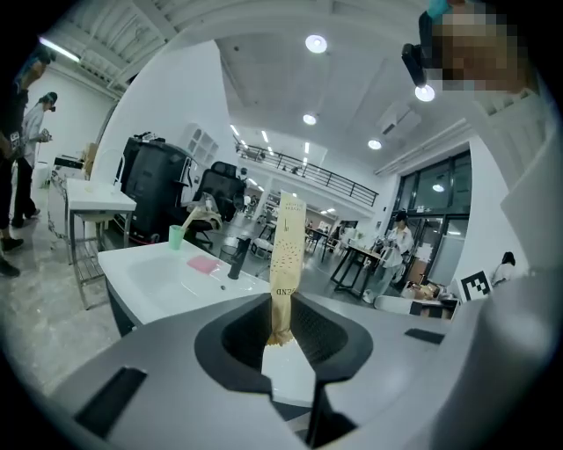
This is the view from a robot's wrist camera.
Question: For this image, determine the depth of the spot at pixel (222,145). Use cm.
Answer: About 319 centimeters

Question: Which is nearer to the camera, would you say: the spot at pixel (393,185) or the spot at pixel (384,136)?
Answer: The spot at pixel (384,136)

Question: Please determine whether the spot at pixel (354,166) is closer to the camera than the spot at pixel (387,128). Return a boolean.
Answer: False

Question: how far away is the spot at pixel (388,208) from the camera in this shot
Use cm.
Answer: About 465 centimeters

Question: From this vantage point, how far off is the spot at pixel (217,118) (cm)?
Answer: About 260 centimeters

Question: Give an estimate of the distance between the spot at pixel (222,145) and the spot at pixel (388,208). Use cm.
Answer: About 649 centimeters

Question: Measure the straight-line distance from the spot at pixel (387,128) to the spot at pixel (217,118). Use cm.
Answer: About 519 centimeters

